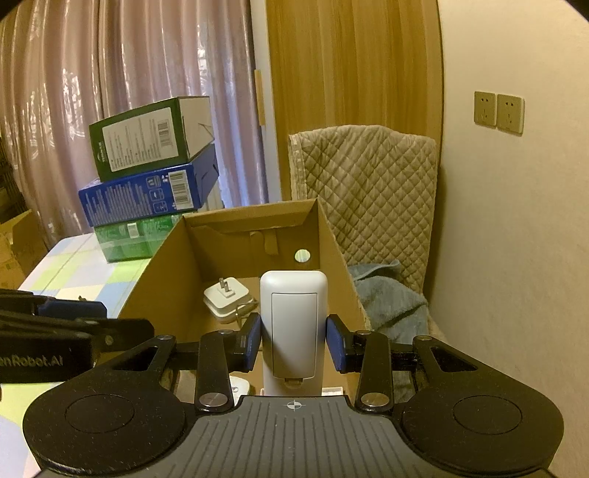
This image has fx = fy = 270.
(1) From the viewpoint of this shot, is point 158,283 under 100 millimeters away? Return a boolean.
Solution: false
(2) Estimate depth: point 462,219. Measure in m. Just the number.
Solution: 0.698
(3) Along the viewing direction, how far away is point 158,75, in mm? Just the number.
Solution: 1113
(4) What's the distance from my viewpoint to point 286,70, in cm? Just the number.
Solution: 56.2
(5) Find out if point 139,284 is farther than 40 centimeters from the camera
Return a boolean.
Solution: false
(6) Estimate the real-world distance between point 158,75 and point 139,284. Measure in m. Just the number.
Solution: 1.421
